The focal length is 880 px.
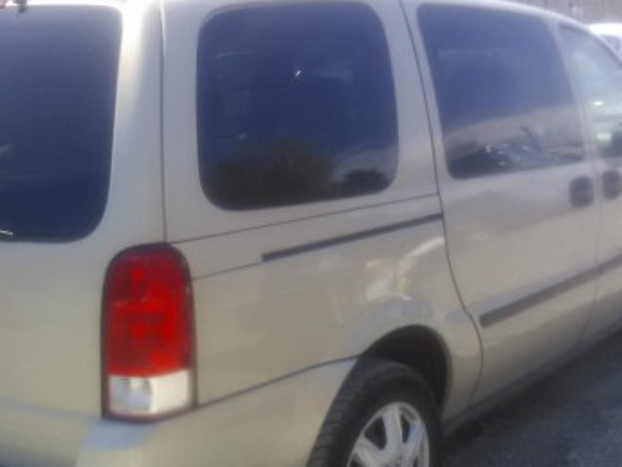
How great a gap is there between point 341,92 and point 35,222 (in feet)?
3.40

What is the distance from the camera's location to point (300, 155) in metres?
2.51

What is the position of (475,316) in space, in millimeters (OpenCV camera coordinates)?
(586, 298, 3154)

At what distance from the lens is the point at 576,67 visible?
3981mm

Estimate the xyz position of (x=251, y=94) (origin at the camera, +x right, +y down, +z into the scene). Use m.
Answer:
(-0.16, -0.38, 2.43)

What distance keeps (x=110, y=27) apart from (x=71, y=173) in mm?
396

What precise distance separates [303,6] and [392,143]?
501 mm

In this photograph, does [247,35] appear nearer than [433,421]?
Yes

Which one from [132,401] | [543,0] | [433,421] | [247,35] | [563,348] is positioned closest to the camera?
[132,401]

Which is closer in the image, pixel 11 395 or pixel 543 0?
pixel 11 395

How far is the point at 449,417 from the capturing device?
3231mm

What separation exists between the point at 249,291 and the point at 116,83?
61 cm

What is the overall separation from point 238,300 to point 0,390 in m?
0.66

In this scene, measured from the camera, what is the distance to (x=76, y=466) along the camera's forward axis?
6.84 feet

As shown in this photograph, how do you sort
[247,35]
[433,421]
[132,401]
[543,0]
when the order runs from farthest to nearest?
[543,0] > [433,421] > [247,35] > [132,401]

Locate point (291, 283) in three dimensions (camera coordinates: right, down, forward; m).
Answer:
(-0.05, 0.14, 2.36)

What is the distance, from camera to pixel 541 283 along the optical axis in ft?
11.7

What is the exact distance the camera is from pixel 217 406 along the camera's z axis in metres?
2.19

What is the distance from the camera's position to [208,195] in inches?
86.6

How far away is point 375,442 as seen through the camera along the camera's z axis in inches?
111

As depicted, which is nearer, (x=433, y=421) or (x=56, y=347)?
(x=56, y=347)

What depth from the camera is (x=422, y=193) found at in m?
2.89

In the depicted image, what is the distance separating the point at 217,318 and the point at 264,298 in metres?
0.16
